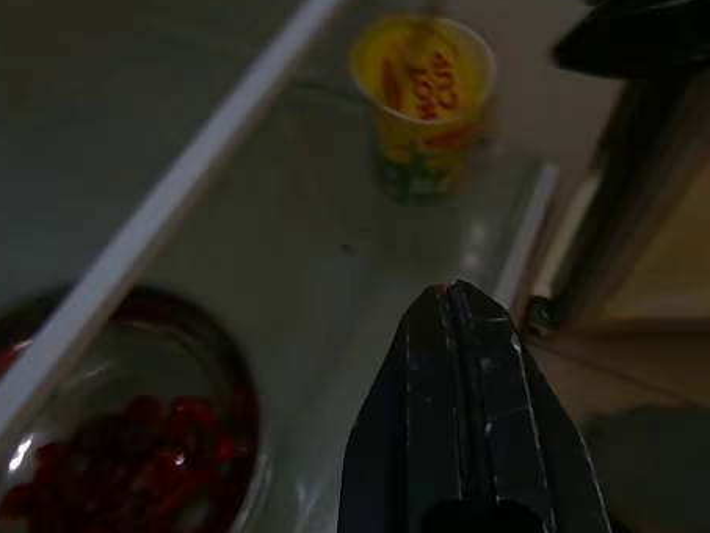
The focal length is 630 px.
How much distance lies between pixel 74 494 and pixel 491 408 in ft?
0.994

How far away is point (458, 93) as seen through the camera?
0.356 m

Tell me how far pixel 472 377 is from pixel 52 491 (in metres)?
0.304

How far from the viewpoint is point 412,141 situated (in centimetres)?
35.7

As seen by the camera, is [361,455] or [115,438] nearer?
[361,455]

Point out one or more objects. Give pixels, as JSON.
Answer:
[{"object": "glass shelf", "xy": [331, 246]}]

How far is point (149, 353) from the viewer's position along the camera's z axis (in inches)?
13.13

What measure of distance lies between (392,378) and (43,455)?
30.0 centimetres

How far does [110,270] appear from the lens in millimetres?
163

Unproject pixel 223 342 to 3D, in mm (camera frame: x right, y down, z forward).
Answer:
(-62, 36, 308)

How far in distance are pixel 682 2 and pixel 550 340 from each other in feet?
2.395

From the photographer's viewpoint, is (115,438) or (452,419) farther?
(115,438)

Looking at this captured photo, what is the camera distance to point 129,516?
1.029 ft

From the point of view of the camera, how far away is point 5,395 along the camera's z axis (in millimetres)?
147

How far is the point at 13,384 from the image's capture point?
0.148 metres

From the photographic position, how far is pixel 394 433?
0.250 ft

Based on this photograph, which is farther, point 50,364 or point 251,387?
point 251,387

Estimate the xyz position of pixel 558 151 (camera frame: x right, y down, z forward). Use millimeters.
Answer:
(146, -83, 438)
